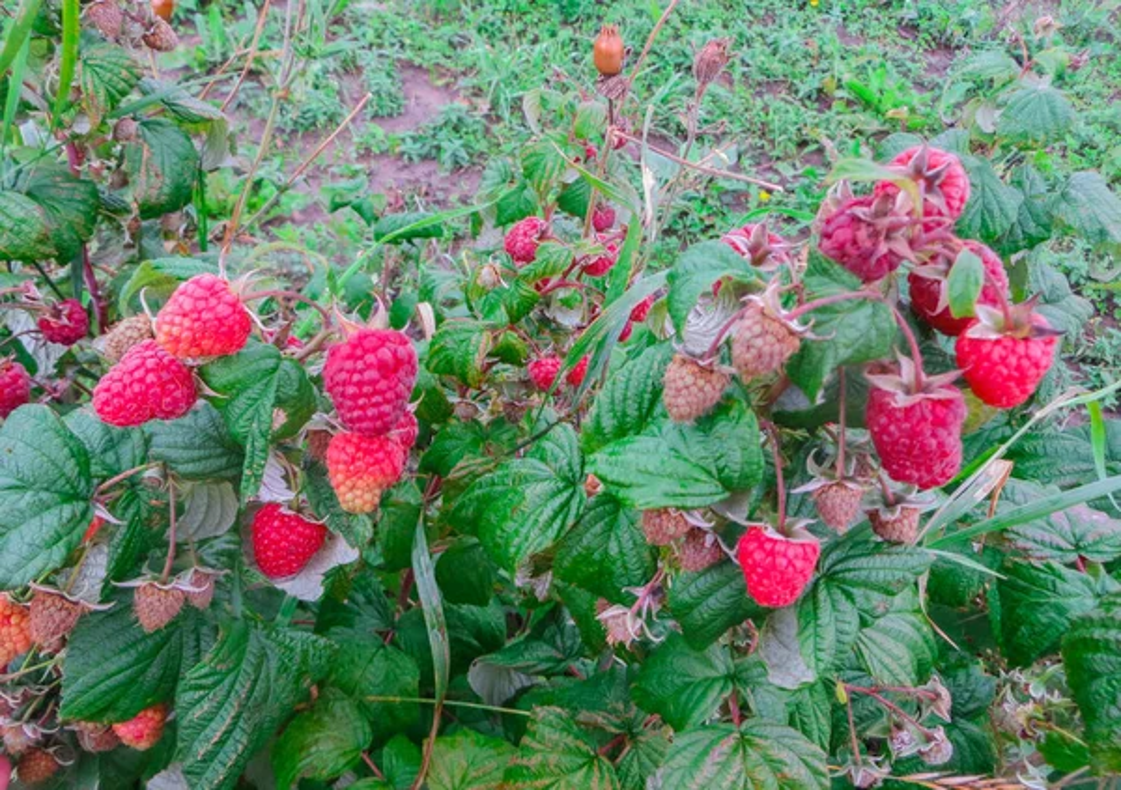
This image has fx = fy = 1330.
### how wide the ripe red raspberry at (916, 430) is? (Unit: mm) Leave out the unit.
22

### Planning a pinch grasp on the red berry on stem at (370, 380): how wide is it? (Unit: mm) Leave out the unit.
21

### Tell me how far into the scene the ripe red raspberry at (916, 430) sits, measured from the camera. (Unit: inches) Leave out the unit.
11

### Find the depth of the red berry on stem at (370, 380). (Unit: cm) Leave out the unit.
32

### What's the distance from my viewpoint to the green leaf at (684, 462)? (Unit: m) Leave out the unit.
0.30

